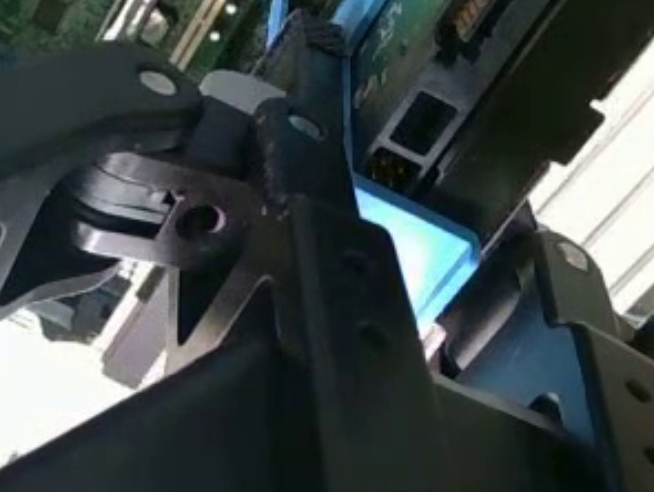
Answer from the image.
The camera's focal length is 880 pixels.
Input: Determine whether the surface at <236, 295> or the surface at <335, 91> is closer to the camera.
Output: surface at <236, 295>
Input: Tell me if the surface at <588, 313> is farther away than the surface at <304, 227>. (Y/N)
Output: Y
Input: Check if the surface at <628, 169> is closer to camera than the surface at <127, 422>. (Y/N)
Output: N
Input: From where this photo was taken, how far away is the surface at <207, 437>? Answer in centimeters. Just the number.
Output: 7.5
